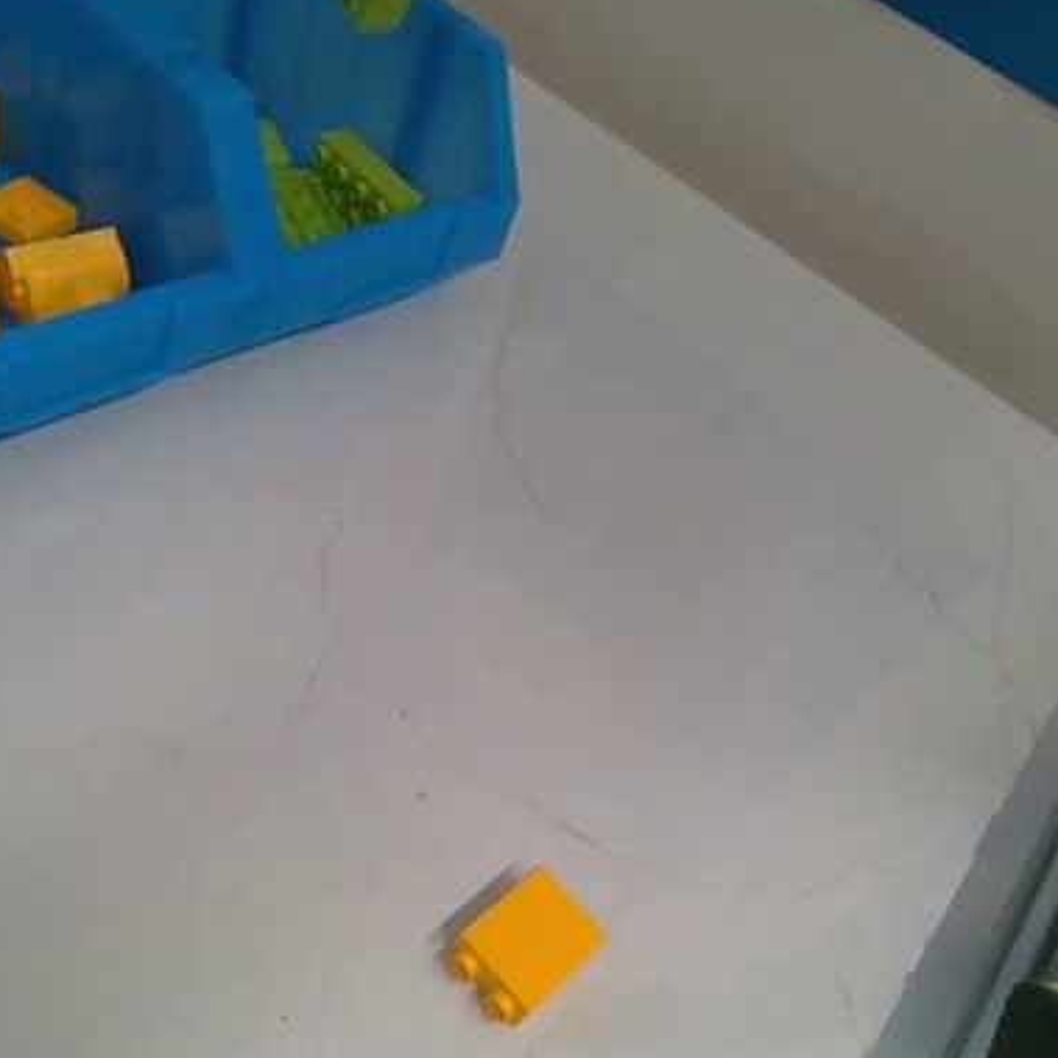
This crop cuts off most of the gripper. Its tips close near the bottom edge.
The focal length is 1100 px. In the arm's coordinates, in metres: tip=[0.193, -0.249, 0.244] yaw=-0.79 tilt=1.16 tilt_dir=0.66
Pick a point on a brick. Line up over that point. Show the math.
Brick: at (526, 947)
Going straight down, the gripper lands: below the image
Error right in the image ~ 0.082 m
Error up in the image ~ 0.107 m
Image right, in the arm's axes = (cos(yaw), sin(yaw)) = (cos(-0.79), sin(-0.79)) = (0.704, -0.710)
Image up, in the arm's axes = (-sin(yaw), cos(yaw)) = (0.710, 0.704)
Move = error right * image right + error up * image up = 0.082 * (0.704, -0.710) + 0.107 * (0.710, 0.704) = (0.134, 0.017) m
New position = tip + move = (0.193, -0.249) + (0.134, 0.017) = (0.327, -0.232) m
Distance to move = sqrt(0.134**2 + 0.017**2) = 0.135 m
Lined up before the move (within 0.02 m)? 0.135 >= 0.02, so no
